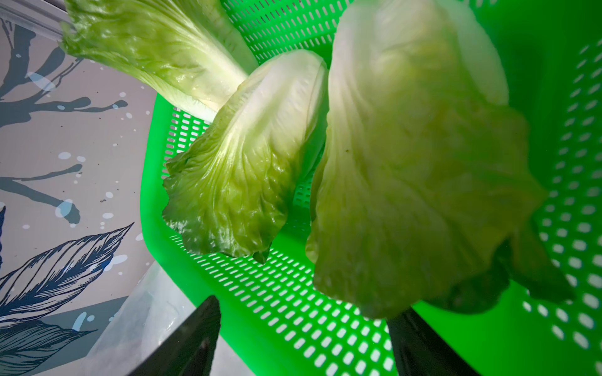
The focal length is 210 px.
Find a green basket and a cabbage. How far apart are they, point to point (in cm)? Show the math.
Green basket: at (293, 332), depth ≈ 13.3 cm
Cabbage: at (230, 183), depth ≈ 16.3 cm
Difference across the image ≈ 10.1 cm
Depth difference = 16.3 - 13.3 = 3.0 cm
Straight-line distance = √(difference across the image² + depth difference²) = √(10.1² + 3.0²) = 10.5 cm
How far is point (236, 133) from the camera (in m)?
0.160
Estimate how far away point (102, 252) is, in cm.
41.5
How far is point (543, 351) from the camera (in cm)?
9.7
